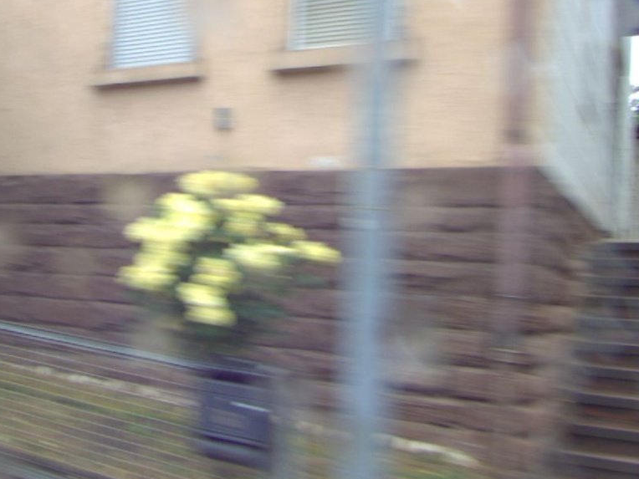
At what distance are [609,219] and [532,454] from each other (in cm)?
574

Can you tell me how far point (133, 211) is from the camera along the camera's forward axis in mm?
6518

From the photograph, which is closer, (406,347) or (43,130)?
(406,347)

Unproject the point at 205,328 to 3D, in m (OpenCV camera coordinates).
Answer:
(-0.51, 0.39, 3.64)

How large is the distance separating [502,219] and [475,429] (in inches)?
51.3

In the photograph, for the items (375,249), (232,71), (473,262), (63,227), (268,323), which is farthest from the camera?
(63,227)

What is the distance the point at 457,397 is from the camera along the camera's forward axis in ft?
18.3

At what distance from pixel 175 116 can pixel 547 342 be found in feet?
10.4

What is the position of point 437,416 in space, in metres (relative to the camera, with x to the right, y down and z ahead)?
(0.76, 1.12, 5.57)

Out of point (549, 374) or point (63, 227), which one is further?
point (63, 227)

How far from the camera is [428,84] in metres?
5.79

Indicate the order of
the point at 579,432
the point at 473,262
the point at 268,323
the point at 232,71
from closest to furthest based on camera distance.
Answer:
the point at 268,323
the point at 473,262
the point at 579,432
the point at 232,71

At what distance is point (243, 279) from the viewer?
4030 mm

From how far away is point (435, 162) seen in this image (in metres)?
5.75

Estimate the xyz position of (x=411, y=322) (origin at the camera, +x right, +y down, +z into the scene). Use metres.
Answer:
(0.59, 0.53, 5.64)

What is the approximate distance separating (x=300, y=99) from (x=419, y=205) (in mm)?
1189

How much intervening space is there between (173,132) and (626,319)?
401cm

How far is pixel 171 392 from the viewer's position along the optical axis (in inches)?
249

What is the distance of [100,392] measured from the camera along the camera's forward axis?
20.7ft

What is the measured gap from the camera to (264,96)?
6215 mm

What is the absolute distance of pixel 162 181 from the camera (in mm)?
6410

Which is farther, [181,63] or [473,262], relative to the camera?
[181,63]

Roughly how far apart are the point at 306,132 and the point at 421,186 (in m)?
0.95
